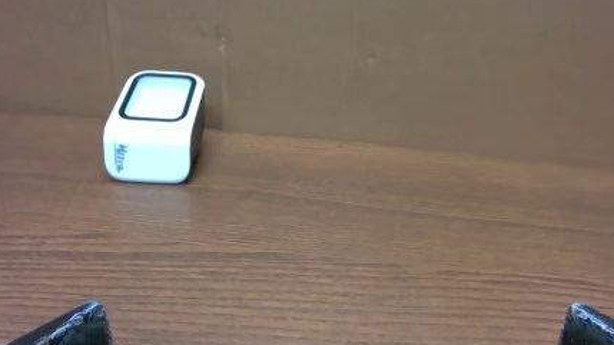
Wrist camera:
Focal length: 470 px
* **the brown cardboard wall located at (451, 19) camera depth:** 55.8 centimeters
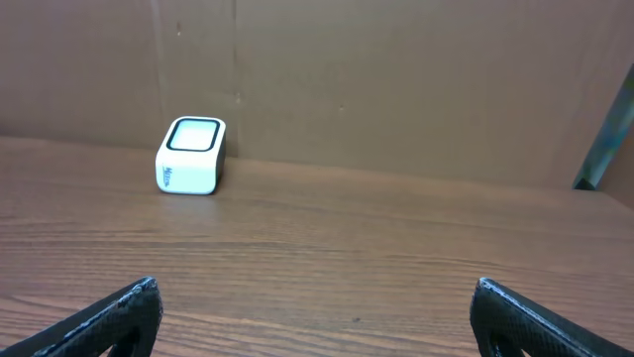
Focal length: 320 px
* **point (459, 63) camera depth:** 55.4 centimeters
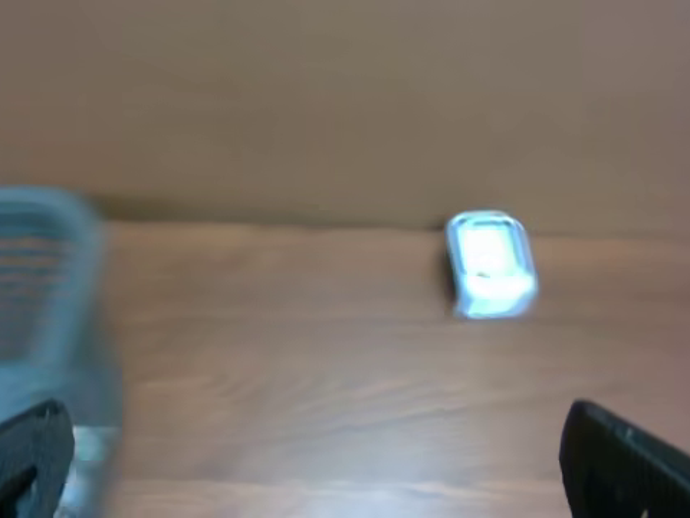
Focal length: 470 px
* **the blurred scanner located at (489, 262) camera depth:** 63.6 centimeters
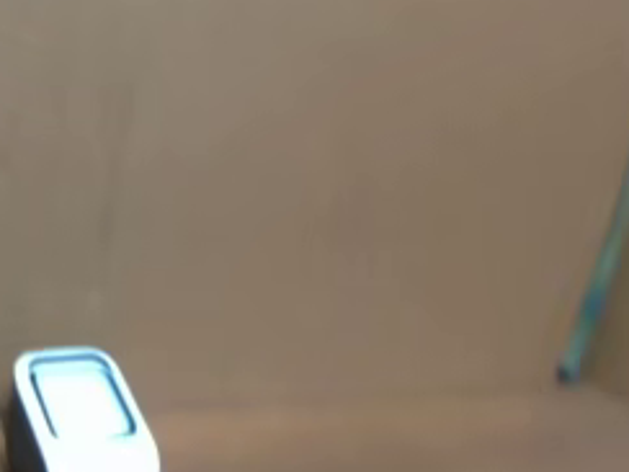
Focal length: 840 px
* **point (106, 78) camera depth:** 66.1 centimeters
